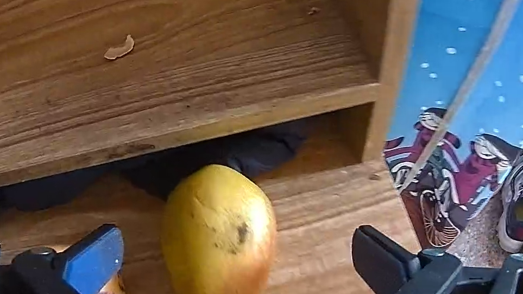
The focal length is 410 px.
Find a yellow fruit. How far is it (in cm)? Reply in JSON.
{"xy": [219, 218], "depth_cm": 16.3}
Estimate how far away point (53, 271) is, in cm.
8.2
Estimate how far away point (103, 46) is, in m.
0.21
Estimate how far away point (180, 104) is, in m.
0.18
